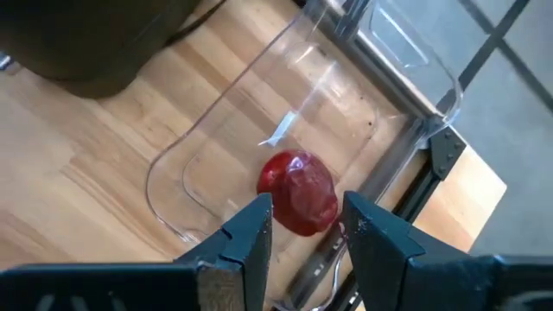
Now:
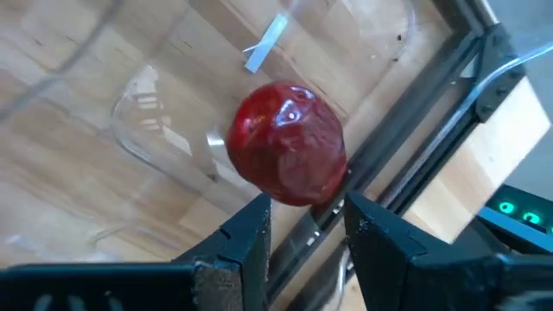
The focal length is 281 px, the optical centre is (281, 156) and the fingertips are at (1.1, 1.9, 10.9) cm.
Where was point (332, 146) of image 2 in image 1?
[324, 186]
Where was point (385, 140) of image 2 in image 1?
[368, 192]
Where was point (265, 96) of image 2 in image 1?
[281, 156]
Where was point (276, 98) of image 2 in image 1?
[288, 156]
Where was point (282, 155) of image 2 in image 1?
[293, 187]
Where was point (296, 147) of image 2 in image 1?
[301, 183]
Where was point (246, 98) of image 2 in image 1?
[270, 159]
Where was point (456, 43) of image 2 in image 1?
[410, 125]
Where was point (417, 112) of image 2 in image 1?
[390, 173]
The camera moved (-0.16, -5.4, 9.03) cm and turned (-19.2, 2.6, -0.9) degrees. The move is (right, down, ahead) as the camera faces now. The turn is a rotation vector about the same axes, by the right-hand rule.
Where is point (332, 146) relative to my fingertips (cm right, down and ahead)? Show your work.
Match in image 1: (324, 186)
Lens distortion: small
Corrected for the turn = (324, 186) rotated by (19.2, -2.6, 0.9) degrees = (312, 91)
Parallax in y = 91 - 146 = -55 px
Pixels from centre = 91 - 156 = -65 px
Depth = (focal length * move down - pixels from centre * move ahead) / parallax = (281 * (-5.4) - (-65) * 9.03) / (-55) = (-1517.4 - (-586.95)) / (-55) = -930.45 / (-55) = 16.9 cm
Right of the camera = (x - centre x) * depth / focal length = (332 - 281) * 16.9 / 281 = 3.1 cm
Down from the camera = (y - centre y) * depth / focal length = (146 - 156) * 16.9 / 281 = -0.6 cm
Offset = (right, down, depth) - fingertips = (3.1, -0.6, 16.9) - (1.1, 1.9, 10.9) = (2.0, -2.5, 6.0) cm
Between the fingers? no
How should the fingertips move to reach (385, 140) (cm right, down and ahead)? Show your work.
Match in image 1: (368, 192)
Lens distortion: small
Corrected for the turn = (368, 192) rotated by (19.2, -2.6, 0.9) degrees = (355, 98)
Parallax in y = 98 - 140 = -42 px
Pixels from centre = 98 - 156 = -58 px
Depth = (focal length * move down - pixels from centre * move ahead) / parallax = (281 * (-5.4) - (-58) * 9.03) / (-42) = (-1517.4 - (-523.74)) / (-42) = -993.66 / (-42) = 23.7 cm
Right of the camera = (x - centre x) * depth / focal length = (385 - 281) * 23.7 / 281 = 8.8 cm
Down from the camera = (y - centre y) * depth / focal length = (140 - 156) * 23.7 / 281 = -1.3 cm
Offset = (right, down, depth) - fingertips = (8.8, -1.3, 23.7) - (1.1, 1.9, 10.9) = (7.7, -3.2, 12.8) cm
Between the fingers? no
